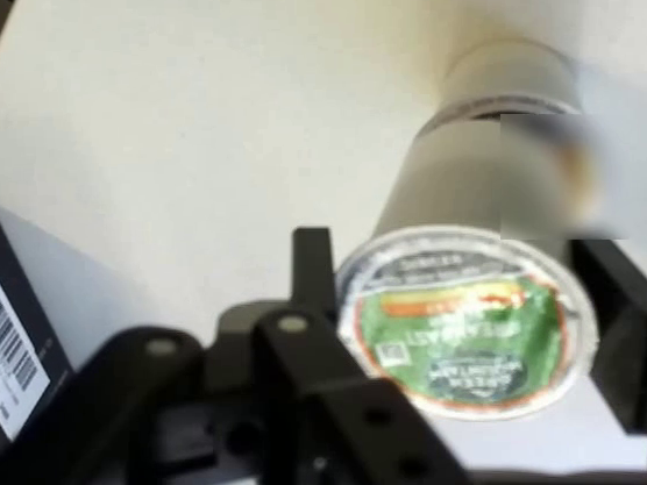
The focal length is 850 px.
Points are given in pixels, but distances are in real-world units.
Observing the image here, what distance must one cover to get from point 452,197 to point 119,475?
8.4cm

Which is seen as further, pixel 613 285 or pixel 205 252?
pixel 205 252

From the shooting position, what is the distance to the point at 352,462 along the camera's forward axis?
0.09 m

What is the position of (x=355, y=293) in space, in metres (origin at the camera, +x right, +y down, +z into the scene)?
(0.006, 0.009, 0.157)

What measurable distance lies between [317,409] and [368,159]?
16.9cm

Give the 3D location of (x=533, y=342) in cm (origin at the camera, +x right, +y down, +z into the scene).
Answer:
(3.8, 1.8, 15.6)

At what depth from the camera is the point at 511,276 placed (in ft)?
0.49

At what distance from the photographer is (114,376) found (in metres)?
0.11

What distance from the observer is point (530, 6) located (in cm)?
22.3

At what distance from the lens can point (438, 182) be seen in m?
0.17

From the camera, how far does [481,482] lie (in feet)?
0.32

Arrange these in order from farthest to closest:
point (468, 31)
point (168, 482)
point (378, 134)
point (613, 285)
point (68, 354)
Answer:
1. point (68, 354)
2. point (378, 134)
3. point (468, 31)
4. point (613, 285)
5. point (168, 482)

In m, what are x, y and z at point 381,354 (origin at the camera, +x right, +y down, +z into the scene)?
(0.011, 0.021, 0.164)

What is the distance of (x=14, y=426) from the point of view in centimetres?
30.7

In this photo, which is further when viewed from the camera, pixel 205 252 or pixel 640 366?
pixel 205 252

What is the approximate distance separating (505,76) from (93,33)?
4.88 inches

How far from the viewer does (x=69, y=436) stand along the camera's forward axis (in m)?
0.10

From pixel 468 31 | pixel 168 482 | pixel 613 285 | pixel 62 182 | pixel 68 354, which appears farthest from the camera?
pixel 68 354

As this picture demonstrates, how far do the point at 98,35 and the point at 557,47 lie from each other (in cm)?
13.3

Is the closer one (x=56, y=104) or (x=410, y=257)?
(x=410, y=257)

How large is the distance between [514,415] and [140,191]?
0.16 meters

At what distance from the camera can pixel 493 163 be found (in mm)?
169

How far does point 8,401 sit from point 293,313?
0.700 feet
